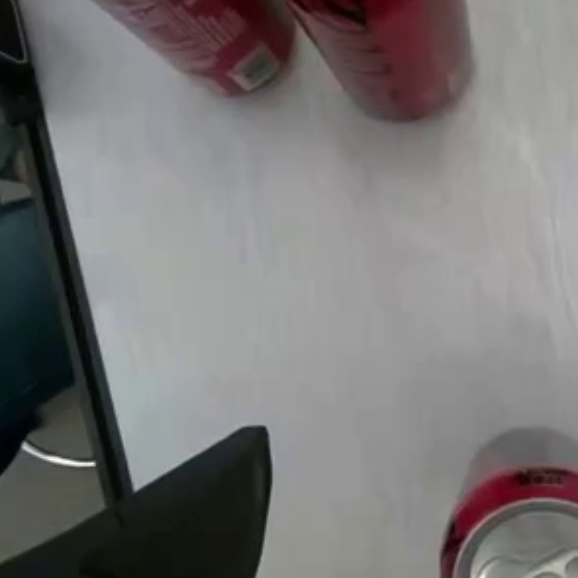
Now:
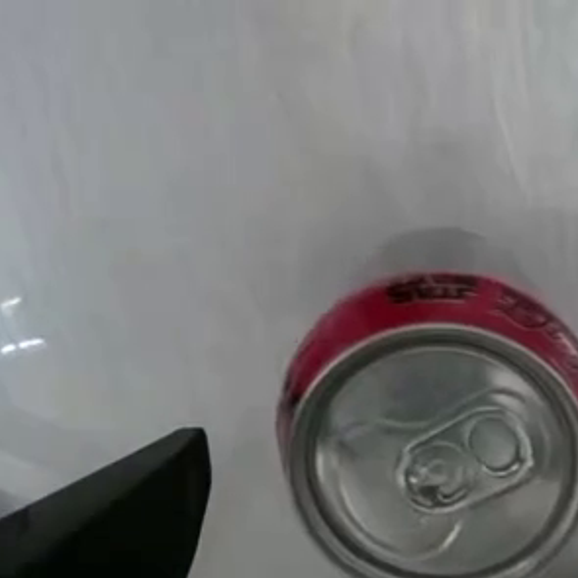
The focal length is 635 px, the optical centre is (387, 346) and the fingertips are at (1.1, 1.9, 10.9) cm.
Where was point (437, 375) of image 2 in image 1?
[547, 529]
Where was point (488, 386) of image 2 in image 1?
out of view
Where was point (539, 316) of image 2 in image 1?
out of view
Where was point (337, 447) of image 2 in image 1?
[484, 572]
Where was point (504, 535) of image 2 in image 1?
out of view
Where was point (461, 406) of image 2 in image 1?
[561, 549]
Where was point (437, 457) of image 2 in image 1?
out of view
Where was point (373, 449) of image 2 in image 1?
[507, 574]
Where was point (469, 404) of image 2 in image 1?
[566, 548]
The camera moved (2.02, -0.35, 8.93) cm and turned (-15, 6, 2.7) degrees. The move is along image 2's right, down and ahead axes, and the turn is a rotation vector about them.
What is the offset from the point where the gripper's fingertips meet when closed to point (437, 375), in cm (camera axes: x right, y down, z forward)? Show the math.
In image 1: (547, 529)
Lens distortion: small
Corrected for the turn = (547, 529) rotated by (15, -6, -2.7) degrees = (477, 350)
Shift in x = 477 - 437 = 40 px
Pixels from centre = 477 - 387 = 90 px
Depth = (focal length * move right - pixels from centre * move ahead) / shift = (635 * 2.02 - 90 * 8.93) / 40 = (1282.7 - 803.7) / 40 = 479 / 40 = 12.0 cm
Right of the camera = (x - centre x) * depth / focal length = (437 - 387) * 12.0 / 635 = 0.9 cm
Down from the camera = (y - centre y) * depth / focal length = (375 - 346) * 12.0 / 635 = 0.5 cm
From the fingertips = (right, down, depth) - fingertips = (0.9, 0.5, 12.0) - (1.1, 1.9, 10.9) = (-0.2, -1.4, 1.1) cm
Is that point where the fingertips would close? maybe
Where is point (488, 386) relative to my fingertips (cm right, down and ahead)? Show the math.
In image 1: out of view, so can't triangulate
Depth ~ 11.8 cm
Right of the camera = (x - centre x) * depth / focal length = (488 - 387) * 11.8 / 635 = 1.9 cm
Down from the camera = (y - centre y) * depth / focal length = (386 - 346) * 11.8 / 635 = 0.7 cm
From the fingertips = (right, down, depth) - fingertips = (1.9, 0.7, 11.8) - (1.1, 1.9, 10.9) = (0.8, -1.2, 0.9) cm
Is that point where the fingertips would close? maybe
